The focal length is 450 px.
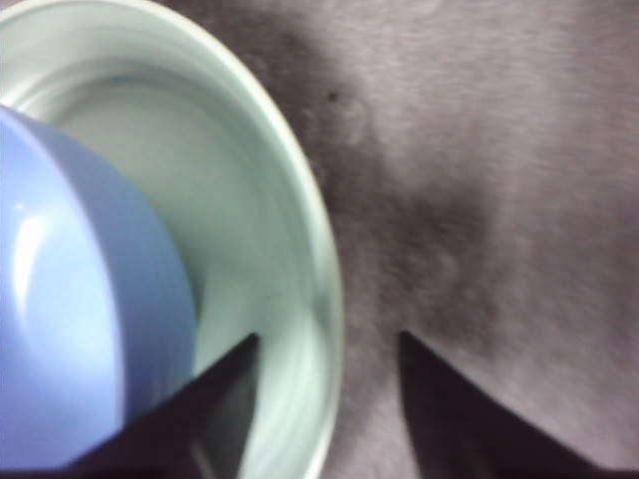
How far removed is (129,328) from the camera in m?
0.091

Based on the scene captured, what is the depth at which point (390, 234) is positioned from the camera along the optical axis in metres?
0.136

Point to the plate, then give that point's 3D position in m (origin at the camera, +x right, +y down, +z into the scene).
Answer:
[259,230], at (-0.020, -0.003, 0.152)

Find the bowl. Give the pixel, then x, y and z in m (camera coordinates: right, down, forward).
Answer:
[67,331], at (-0.092, 0.034, 0.168)

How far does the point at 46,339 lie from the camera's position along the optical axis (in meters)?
0.170

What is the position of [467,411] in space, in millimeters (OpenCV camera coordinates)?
(27, 31, 81)

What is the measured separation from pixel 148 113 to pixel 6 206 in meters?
0.061

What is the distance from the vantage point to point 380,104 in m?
0.137

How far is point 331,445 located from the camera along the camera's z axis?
5.67 inches

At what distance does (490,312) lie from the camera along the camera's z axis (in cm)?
12.6

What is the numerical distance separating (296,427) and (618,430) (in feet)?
0.279

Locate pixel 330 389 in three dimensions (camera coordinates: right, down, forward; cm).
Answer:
(0.3, 3.8, 11.6)

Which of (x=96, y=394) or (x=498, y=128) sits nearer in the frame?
(x=498, y=128)

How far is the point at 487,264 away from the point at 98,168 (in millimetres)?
104

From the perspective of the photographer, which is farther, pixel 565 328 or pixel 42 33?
pixel 42 33

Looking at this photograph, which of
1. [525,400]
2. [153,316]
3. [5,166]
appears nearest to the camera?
[153,316]

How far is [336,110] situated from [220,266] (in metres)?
0.066

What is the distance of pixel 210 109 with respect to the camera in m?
0.157

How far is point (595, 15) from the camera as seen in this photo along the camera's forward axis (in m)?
0.117
